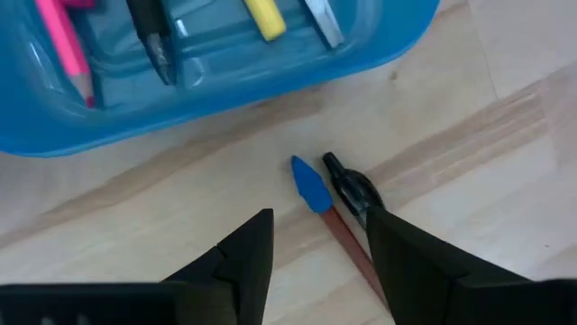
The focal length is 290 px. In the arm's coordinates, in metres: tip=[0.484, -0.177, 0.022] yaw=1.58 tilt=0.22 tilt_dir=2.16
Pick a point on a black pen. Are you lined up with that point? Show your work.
Black pen: pixel (151, 41)
Going straight down, the gripper lands at: (305, 199)
Error right in the picture ≈ -0.056 m
Error up in the picture ≈ 0.064 m
Picture right, in the arm's axes = (cos(yaw), sin(yaw)) = (cos(1.58), sin(1.58)) = (-0.009, 1.000)
Picture up, in the arm's axes = (-sin(yaw), cos(yaw)) = (-1.000, -0.009)
Move = error right × picture right + error up × picture up = -0.056 × (-0.009, 1.000) + 0.064 × (-1.000, -0.009) = (-0.063, -0.057) m
Target = tip + move = (0.484, -0.177) + (-0.063, -0.057) = (0.421, -0.234) m
Length of the move = √((-0.063)² + (-0.057)²) = 0.085 m
Lined up (within 0.02 m)? 0.085 ≥ 0.02, so no
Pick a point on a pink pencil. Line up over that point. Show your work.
Pink pencil: pixel (65, 50)
Going straight down, the gripper lands at: (305, 199)
Error right in the picture ≈ -0.085 m
Error up in the picture ≈ 0.061 m
Picture right, in the arm's axes = (cos(yaw), sin(yaw)) = (cos(1.58), sin(1.58)) = (-0.009, 1.000)
Picture up, in the arm's axes = (-sin(yaw), cos(yaw)) = (-1.000, -0.009)
Move = error right × picture right + error up × picture up = -0.085 × (-0.009, 1.000) + 0.061 × (-1.000, -0.009) = (-0.060, -0.086) m
Target = tip + move = (0.484, -0.177) + (-0.060, -0.086) = (0.424, -0.263) m
Length of the move = √((-0.060)² + (-0.086)²) = 0.105 m
Lined up before moving (within 0.02 m)? 0.105 ≥ 0.02, so no
